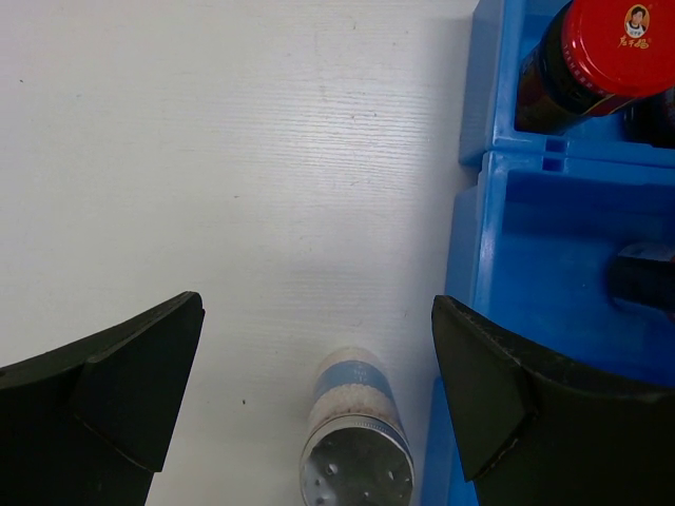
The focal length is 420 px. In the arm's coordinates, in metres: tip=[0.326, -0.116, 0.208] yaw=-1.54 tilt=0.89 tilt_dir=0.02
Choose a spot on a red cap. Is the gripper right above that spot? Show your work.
Red cap: pixel (617, 41)
Going straight down, the gripper lands at: (321, 277)
Offset right in the picture ≈ 0.144 m
Offset up in the picture ≈ 0.121 m
Picture right, in the arm's axes = (cos(yaw), sin(yaw)) = (cos(-1.54), sin(-1.54)) = (0.031, -1.000)
Picture up, in the arm's axes = (-sin(yaw), cos(yaw)) = (1.000, 0.031)
Move = offset right × picture right + offset up × picture up = 0.144 × (0.031, -1.000) + 0.121 × (1.000, 0.031) = (0.125, -0.140) m
Target = tip + move = (0.326, -0.116) + (0.125, -0.140) = (0.451, -0.256) m
Distance to move = √(0.125² + (-0.140)²) = 0.188 m
Lined up (within 0.02 m)? 0.188 ≥ 0.02, so no
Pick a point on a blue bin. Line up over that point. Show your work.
Blue bin: pixel (509, 26)
Going straight down, the gripper lands at: (321, 277)
Offset right in the picture ≈ 0.104 m
Offset up in the picture ≈ 0.144 m
Picture right, in the arm's axes = (cos(yaw), sin(yaw)) = (cos(-1.54), sin(-1.54)) = (0.031, -1.000)
Picture up, in the arm's axes = (-sin(yaw), cos(yaw)) = (1.000, 0.031)
Move = offset right × picture right + offset up × picture up = 0.104 × (0.031, -1.000) + 0.144 × (1.000, 0.031) = (0.147, -0.100) m
Target = tip + move = (0.326, -0.116) + (0.147, -0.100) = (0.473, -0.216) m
Distance to move = √(0.147² + (-0.100)²) = 0.178 m
Lined up before the move (within 0.02 m)? 0.178 ≥ 0.02, so no
